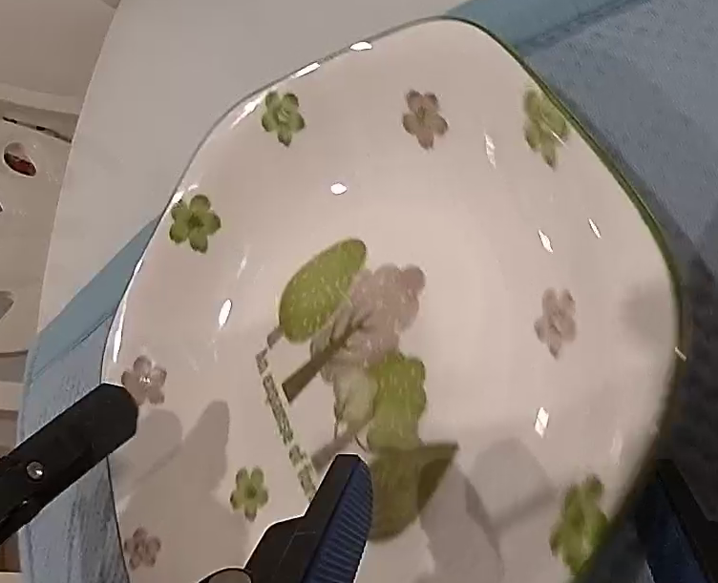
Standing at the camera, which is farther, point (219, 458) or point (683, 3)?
point (219, 458)

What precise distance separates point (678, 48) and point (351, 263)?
110 mm

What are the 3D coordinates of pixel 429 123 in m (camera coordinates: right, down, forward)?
(0.018, -0.045, 0.154)

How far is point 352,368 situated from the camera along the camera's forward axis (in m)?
0.165

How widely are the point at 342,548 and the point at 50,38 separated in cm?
71.4

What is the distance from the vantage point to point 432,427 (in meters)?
0.142

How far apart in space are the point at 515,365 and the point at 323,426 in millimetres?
62

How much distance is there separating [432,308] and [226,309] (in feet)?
0.275

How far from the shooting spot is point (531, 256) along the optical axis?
13.1cm

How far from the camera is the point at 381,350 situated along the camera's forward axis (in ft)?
0.524

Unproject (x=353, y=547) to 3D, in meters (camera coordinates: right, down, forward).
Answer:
(-0.003, 0.047, 0.104)

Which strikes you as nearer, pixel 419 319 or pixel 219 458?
pixel 419 319

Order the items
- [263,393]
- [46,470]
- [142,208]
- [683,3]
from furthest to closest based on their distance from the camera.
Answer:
[142,208] → [263,393] → [46,470] → [683,3]

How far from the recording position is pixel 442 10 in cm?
19.9

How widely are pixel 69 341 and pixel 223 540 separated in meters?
0.199

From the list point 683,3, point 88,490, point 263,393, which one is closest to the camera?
point 683,3

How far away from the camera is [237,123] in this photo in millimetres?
194

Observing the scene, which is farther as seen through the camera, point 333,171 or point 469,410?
point 333,171

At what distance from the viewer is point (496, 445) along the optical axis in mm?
128

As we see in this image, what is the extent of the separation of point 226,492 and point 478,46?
15.3 cm

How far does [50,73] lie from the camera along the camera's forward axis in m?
0.632

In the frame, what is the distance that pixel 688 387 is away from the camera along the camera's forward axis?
0.106 meters

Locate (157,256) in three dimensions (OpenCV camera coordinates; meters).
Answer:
(-0.073, -0.013, 0.204)
